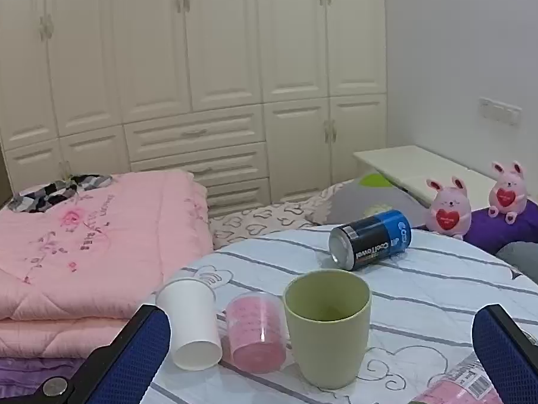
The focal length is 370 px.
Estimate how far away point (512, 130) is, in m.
1.332
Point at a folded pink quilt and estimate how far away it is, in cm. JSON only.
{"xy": [71, 263], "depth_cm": 80.1}
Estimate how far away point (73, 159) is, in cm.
167.8
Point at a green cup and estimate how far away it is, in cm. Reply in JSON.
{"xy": [328, 327], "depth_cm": 28.3}
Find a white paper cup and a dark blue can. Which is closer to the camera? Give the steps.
White paper cup: at (191, 323), depth ≈ 34.0 cm
Dark blue can: at (370, 238), depth ≈ 50.3 cm
Comparison: 34.0 < 50.3
Answer: white paper cup
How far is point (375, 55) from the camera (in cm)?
211.7
